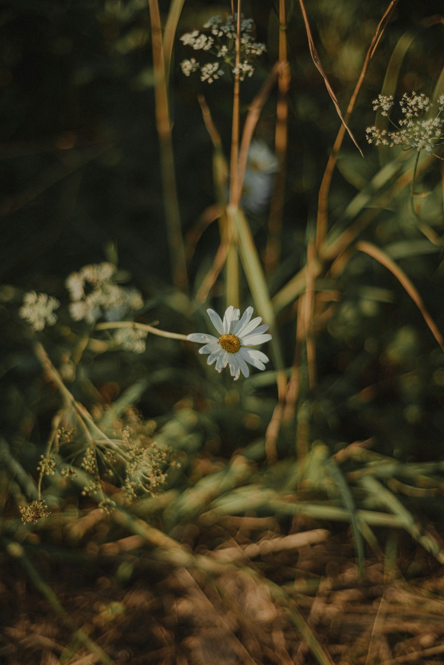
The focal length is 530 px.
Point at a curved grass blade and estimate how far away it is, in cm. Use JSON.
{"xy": [349, 507], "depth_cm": 31.4}
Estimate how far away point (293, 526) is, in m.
0.41
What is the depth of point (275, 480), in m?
0.39
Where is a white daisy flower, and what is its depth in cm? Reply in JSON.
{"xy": [234, 341], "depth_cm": 27.5}
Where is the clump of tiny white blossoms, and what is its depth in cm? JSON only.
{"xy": [223, 48], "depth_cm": 30.3}
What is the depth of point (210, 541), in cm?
40.9
